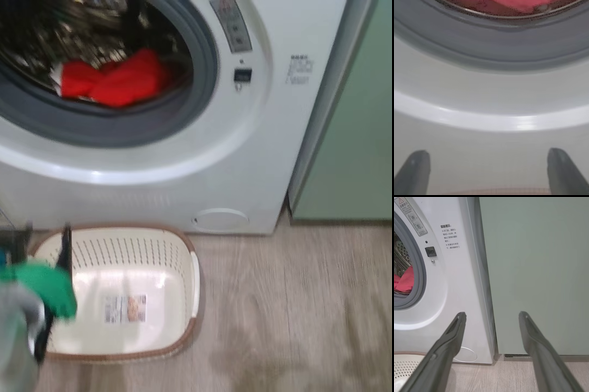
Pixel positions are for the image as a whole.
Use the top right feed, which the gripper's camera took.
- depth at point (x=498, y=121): 15 in.
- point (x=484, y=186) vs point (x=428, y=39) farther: Point (x=484, y=186).
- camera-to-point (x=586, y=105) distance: 14 in.
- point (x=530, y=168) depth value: 17 in.
